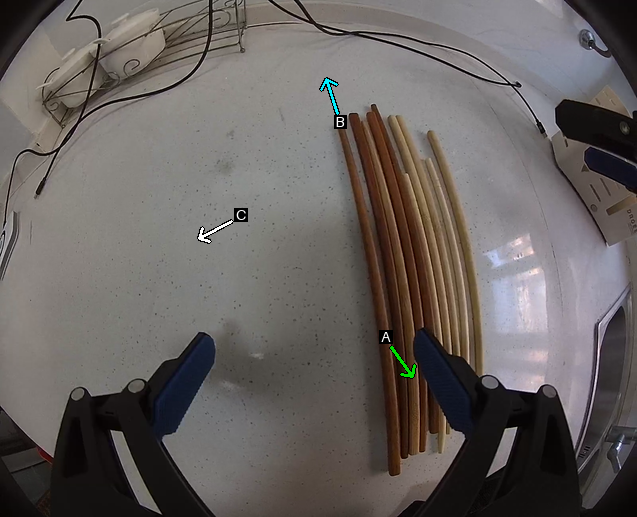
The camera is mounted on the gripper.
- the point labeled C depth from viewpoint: 0.143 m.
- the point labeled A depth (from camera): 0.128 m.
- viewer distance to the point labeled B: 0.180 m.
